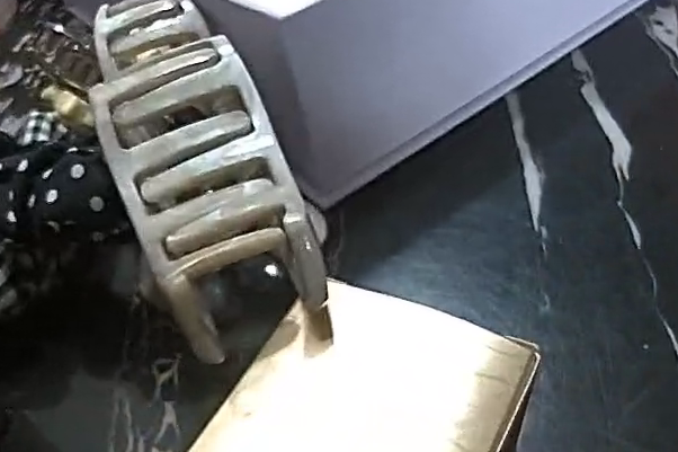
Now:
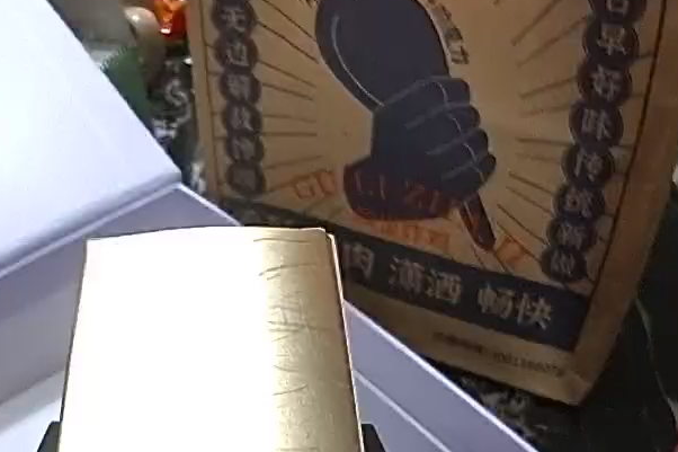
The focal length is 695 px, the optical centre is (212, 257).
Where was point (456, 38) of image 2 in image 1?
out of view
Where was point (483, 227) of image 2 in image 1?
out of view
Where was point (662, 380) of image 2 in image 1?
out of view
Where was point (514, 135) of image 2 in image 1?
out of view
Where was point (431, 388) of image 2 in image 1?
out of view
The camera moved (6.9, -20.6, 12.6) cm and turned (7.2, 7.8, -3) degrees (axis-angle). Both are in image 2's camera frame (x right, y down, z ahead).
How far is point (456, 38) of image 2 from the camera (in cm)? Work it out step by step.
In image 1: out of view, so can't triangulate
Depth ≈ 17.4 cm
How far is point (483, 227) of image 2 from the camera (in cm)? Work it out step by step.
In image 1: out of view, so can't triangulate
Depth ≈ 20.1 cm
